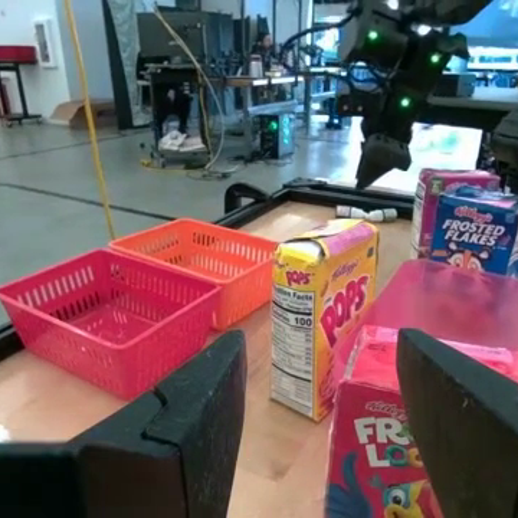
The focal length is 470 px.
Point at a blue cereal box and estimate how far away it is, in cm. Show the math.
Location: (481, 216)
Edge pixels: (474, 269), (488, 190)
Size in pixels = √((488 − 474)² + (269 − 190)²) = 80 px
Actual size ≈ 7.0 cm
Depth = focal length × actual size ÷ size in pixels = 470 × 7.0 ÷ 80 = 41.1 cm
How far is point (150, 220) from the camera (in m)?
3.089
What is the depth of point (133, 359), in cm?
30.9
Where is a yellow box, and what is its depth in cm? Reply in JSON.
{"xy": [324, 259], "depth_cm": 27.4}
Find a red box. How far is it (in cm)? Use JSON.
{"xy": [5, 52], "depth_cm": 497.4}
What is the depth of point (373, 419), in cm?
17.6
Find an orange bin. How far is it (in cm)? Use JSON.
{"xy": [225, 256], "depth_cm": 50.6}
